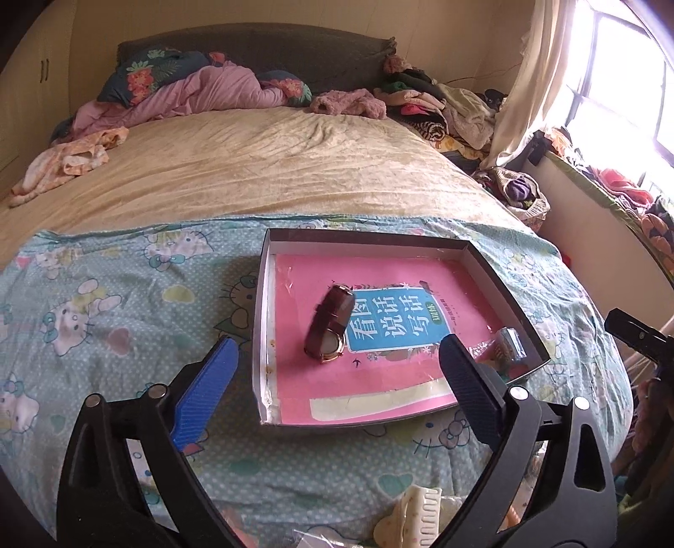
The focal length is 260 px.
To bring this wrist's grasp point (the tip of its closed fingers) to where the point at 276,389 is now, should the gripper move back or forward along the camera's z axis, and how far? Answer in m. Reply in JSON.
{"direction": "forward", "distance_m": 0.061}

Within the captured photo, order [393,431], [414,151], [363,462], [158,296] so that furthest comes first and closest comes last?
[414,151], [158,296], [393,431], [363,462]

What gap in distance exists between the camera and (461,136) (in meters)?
1.38

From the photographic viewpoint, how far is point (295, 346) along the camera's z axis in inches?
8.90

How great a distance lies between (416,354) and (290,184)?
0.38 metres

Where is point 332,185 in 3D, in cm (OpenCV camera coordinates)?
(-0.8, -16.7, 50.2)

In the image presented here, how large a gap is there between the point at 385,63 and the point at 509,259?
5.933 ft

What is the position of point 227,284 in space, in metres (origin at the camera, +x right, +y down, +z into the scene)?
(-0.118, 0.017, 0.266)

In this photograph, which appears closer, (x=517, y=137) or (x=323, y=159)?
(x=323, y=159)

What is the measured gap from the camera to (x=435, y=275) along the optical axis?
1.118ft

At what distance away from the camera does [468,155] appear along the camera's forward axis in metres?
1.44

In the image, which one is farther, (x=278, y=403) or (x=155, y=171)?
(x=155, y=171)

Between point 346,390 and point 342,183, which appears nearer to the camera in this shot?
point 346,390

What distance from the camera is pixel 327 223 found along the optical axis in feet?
1.27

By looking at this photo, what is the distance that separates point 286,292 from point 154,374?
162 mm

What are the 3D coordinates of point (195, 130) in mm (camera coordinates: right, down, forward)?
(-499, -493, 728)

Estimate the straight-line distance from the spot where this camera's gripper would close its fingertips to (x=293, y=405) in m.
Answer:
0.10

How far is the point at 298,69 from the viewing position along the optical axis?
1356 mm

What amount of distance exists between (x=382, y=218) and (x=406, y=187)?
21.1 cm

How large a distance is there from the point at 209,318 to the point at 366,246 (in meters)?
0.21

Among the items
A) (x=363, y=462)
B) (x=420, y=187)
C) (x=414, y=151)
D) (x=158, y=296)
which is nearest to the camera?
(x=363, y=462)

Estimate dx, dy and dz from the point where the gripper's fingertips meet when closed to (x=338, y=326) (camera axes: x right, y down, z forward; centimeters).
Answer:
(0.2, 1.0, 6.7)

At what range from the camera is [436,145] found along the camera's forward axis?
139.1 centimetres

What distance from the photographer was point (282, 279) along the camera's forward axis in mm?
288

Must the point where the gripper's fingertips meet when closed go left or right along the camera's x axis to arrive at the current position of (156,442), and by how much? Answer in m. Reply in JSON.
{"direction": "left", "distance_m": 0.045}

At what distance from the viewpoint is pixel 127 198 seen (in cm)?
36.2

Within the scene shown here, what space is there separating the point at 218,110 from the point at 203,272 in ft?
3.83
